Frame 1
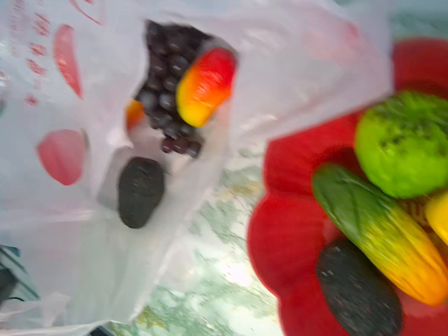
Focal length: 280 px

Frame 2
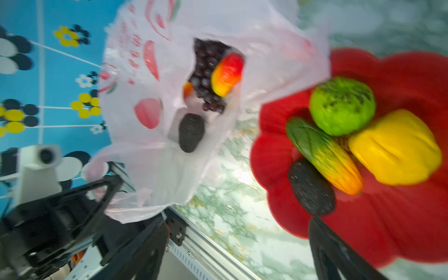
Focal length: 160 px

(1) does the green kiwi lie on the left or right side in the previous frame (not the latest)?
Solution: right
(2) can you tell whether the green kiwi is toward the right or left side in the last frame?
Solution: right
